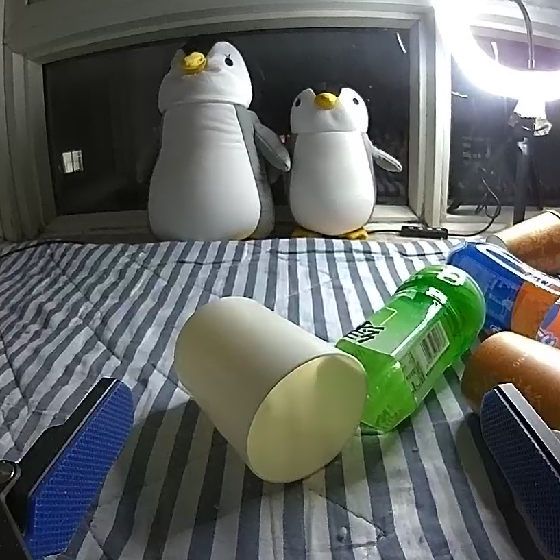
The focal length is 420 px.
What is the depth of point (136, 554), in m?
0.143
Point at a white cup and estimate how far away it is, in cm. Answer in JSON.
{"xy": [277, 388], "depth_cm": 17.0}
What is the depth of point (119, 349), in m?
0.307
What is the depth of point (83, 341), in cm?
31.4
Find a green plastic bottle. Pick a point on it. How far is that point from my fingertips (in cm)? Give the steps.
Where the fingertips would meet: pixel (307, 367), depth ≈ 13.1 cm
Green plastic bottle: pixel (433, 317), depth ≈ 24.1 cm
Forward = object depth - fingertip depth = 24.1 - 13.1 = 11.0 cm
Right of the fingertips ≈ 7.5 cm
Down from the fingertips ≈ 0.1 cm
Total distance = sqrt(forward^2 + right^2 + down^2) = sqrt(11.0^2 + 7.5^2 + 0.1^2) = 13.3 cm
